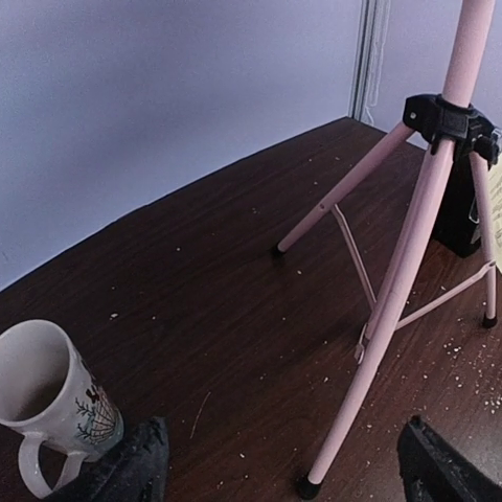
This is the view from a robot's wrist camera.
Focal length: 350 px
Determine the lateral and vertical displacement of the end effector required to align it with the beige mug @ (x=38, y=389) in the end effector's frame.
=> 8.9 in to the left; 5.1 in down
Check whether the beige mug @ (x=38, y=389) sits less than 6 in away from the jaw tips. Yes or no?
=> No
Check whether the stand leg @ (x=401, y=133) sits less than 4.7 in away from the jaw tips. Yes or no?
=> No
